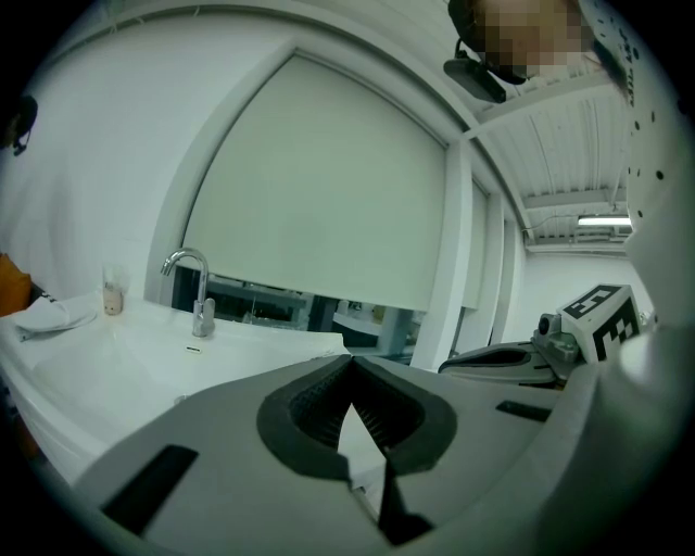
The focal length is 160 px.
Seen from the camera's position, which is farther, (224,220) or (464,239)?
(464,239)

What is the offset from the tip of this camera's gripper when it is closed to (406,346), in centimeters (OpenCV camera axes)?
(53.5, 60.2, 127.3)

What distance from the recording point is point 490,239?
59.48 inches

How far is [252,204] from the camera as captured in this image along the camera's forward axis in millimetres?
613

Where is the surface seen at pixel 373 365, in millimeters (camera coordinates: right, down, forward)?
(16, 56, 94)

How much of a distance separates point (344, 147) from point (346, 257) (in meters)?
0.610

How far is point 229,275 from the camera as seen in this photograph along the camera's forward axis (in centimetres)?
60.4

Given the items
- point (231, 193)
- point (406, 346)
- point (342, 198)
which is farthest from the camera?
point (406, 346)

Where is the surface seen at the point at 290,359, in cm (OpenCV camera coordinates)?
(-17.4, 26.0, 45.6)

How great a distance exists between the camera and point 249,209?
0.610m

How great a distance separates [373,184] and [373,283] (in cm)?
56.4

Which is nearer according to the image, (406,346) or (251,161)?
(251,161)

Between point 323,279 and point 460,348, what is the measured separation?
1.784 metres

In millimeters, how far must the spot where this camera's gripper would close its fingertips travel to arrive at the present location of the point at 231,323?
548

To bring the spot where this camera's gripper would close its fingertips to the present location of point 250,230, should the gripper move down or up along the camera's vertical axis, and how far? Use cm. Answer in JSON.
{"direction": "up", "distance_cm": 24.4}

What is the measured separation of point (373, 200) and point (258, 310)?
108.2 centimetres

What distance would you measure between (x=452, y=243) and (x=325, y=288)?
0.945 m

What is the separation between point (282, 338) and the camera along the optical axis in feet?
1.710

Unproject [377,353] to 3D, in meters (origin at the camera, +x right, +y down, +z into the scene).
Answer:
(0.258, 0.670, 1.316)

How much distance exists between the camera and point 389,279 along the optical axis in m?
0.945

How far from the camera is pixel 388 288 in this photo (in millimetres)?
946

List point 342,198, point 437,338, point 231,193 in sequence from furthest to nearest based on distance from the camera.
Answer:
point 437,338
point 342,198
point 231,193

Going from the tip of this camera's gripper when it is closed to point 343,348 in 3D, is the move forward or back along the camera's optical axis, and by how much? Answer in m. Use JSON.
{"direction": "forward", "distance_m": 0.477}

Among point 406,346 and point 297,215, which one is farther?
point 406,346

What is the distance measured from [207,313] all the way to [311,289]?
449mm

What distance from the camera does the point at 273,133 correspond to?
1.960ft

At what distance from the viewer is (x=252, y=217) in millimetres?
620
